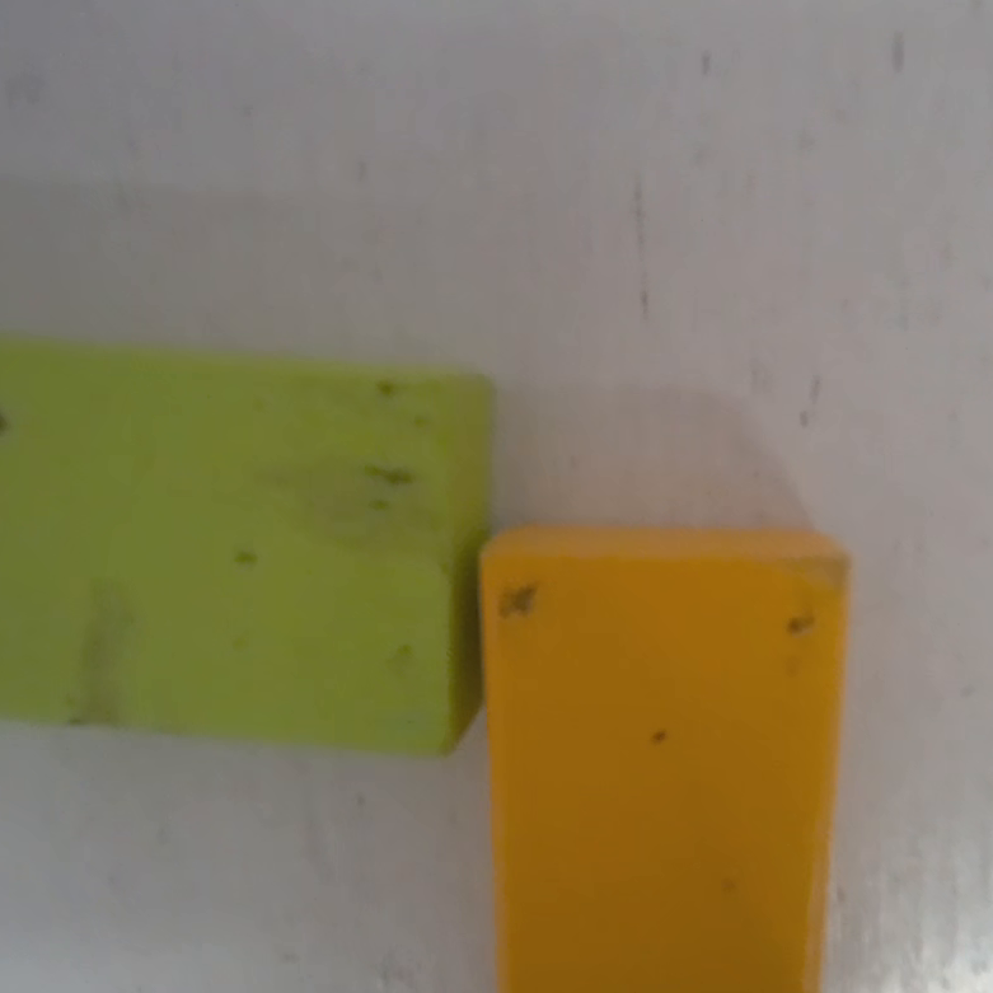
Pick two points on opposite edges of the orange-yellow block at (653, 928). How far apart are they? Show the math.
Actual size ~ 2.8 cm
Opposite edges: (497, 928), (824, 928)
Size in the image = 824 - 497 = 327 px
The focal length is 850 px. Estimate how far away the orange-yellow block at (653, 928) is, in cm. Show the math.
Depth = focal length * actual size / size in the image = 850 * 2.8 / 327 = 7.3 cm
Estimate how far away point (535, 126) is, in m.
0.07
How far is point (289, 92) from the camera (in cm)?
7.1
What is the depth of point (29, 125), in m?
0.07
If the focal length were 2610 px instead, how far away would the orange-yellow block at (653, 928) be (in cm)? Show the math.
Depth = focal length * actual size / size in the image = 2610 * 2.8 / 327 = 22.3 cm
